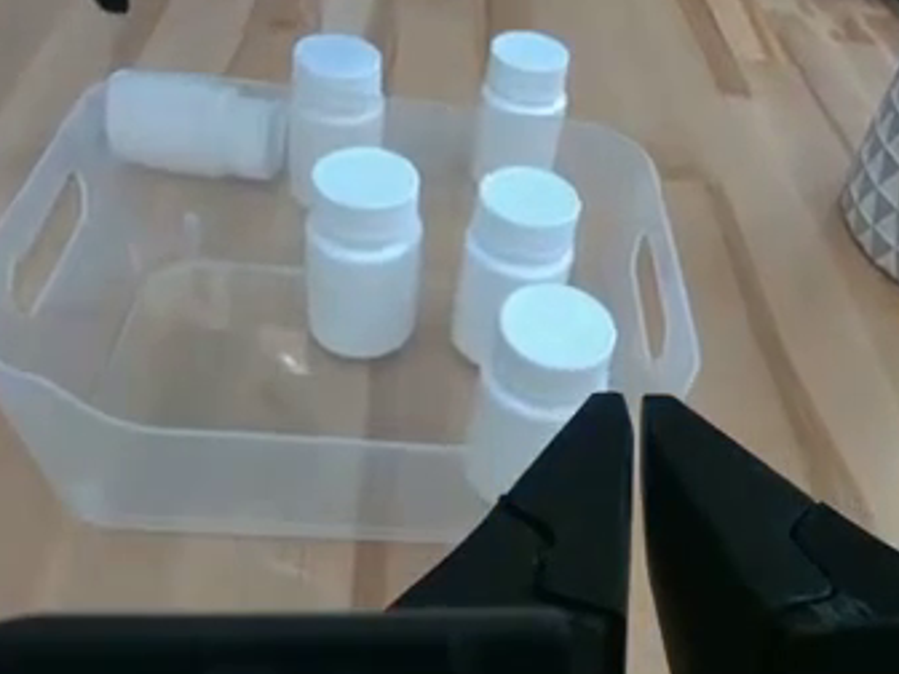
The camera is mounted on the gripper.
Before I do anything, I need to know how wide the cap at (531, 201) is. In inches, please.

About 1.4 in.

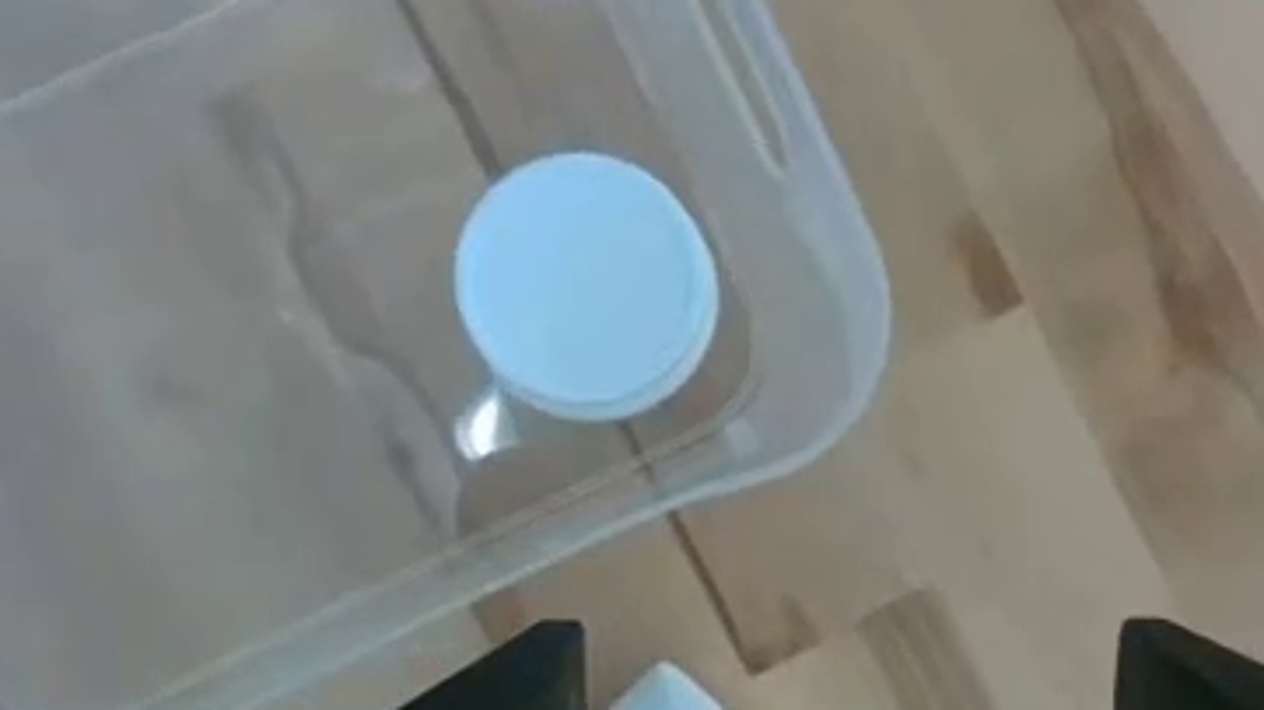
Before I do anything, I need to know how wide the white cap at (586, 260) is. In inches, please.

About 1.4 in.

